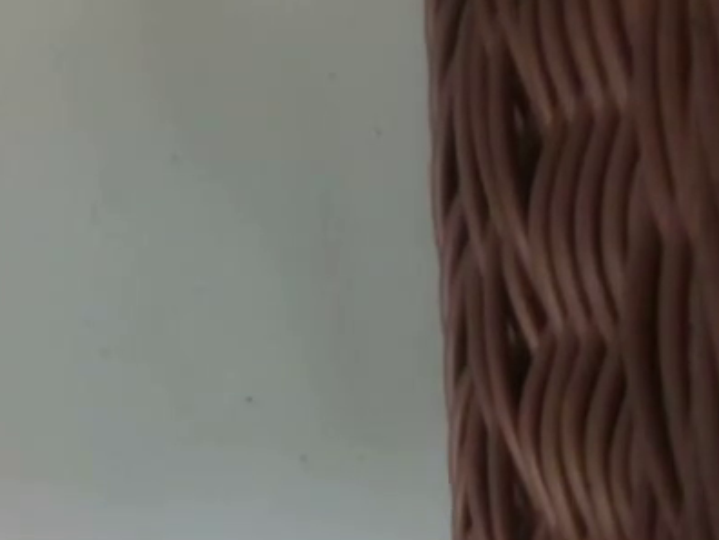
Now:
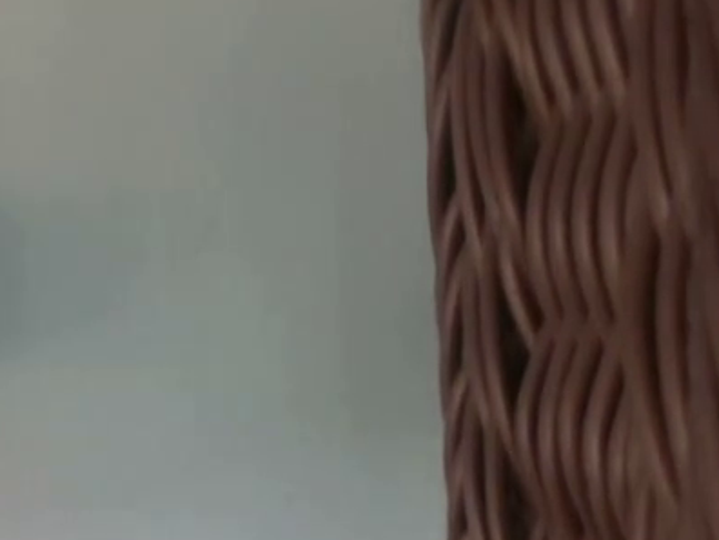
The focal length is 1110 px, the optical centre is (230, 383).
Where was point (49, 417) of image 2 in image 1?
out of view
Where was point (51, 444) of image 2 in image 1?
out of view
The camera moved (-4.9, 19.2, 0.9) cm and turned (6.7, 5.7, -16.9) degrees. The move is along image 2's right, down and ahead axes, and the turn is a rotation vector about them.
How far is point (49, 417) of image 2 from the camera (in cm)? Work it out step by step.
Same point in image 1: out of view, so can't triangulate
Estimated depth ≈ 24.3 cm
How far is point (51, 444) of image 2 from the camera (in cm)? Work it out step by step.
Same point in image 1: out of view, so can't triangulate
Estimated depth ≈ 24.4 cm
